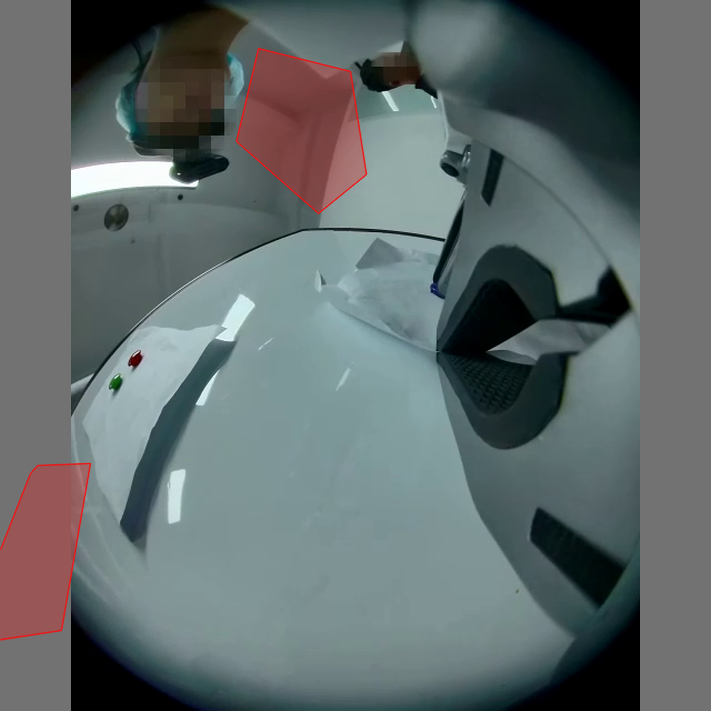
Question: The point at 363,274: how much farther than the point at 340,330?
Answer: 2.1 inches.

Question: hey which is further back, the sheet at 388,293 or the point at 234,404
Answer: The sheet at 388,293.

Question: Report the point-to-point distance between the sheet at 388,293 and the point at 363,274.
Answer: 1.9 inches.

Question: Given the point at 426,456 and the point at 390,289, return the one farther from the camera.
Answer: The point at 390,289.

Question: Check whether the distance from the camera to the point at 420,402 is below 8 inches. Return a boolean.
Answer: True

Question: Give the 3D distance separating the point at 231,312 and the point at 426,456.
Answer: 9.1 inches.

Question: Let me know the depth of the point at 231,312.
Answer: 6.7 inches.

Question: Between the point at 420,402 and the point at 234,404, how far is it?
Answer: 4.6 inches.

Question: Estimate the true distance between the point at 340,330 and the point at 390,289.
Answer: 3.0 inches.

